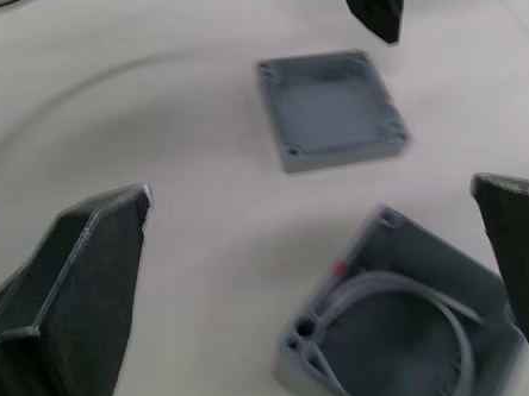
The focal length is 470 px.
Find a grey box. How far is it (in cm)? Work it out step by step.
Pixel: (335, 115)
Endpoints: (270, 118), (389, 97)
Size in the image = √((389 - 270)² + (118 - 97)²) = 121 px
Real size ≈ 7.2 cm
Depth = focal length × real size / size in the image = 470 × 7.2 / 121 = 28.0 cm
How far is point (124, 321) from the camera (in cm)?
8.5
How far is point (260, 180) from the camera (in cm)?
24.7
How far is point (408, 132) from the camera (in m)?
0.275
